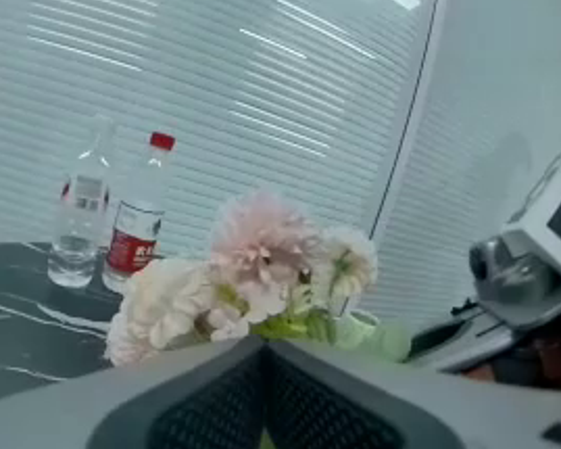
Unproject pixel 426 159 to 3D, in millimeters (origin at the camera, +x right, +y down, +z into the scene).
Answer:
(394, -166, 796)

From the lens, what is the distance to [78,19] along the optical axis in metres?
0.449

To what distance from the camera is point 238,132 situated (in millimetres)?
624

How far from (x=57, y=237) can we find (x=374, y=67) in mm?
727

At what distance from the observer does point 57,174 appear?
52.1 cm

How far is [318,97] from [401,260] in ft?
1.632

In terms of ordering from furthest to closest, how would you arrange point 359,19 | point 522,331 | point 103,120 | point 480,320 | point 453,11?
point 453,11 → point 359,19 → point 103,120 → point 480,320 → point 522,331

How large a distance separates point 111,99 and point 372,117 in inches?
22.88

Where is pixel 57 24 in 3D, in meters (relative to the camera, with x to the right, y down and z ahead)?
(-0.420, -0.369, 0.436)

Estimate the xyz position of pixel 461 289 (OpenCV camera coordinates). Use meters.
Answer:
(0.608, 0.227, 0.994)

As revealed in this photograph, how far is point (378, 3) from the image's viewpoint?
0.639 meters

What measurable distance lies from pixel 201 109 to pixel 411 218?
60.8 centimetres

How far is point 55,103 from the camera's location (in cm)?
48.2

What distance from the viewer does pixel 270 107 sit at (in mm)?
630

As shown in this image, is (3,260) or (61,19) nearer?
(3,260)

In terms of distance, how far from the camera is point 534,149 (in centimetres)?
97.8

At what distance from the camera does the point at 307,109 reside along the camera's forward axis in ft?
2.162

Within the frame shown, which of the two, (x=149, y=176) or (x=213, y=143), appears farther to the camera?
(x=213, y=143)

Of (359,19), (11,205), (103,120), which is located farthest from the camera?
(359,19)

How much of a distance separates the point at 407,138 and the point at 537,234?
0.707 meters

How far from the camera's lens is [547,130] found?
990 millimetres

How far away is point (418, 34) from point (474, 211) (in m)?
0.564

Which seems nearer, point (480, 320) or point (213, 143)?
point (480, 320)
